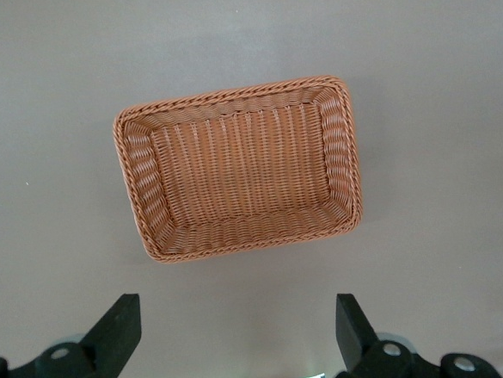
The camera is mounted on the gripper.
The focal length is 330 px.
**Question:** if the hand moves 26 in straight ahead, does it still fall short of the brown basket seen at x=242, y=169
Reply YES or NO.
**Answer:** NO

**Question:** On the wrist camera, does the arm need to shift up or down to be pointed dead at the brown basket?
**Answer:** up

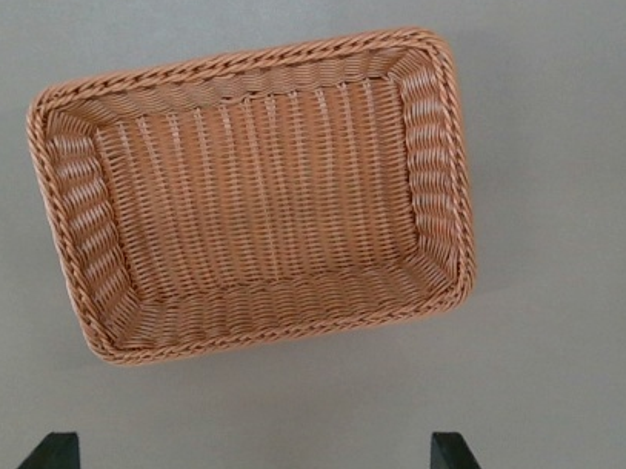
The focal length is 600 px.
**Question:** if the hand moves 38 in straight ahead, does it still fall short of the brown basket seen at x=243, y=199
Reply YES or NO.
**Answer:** NO

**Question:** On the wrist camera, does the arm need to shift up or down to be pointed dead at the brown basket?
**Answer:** up

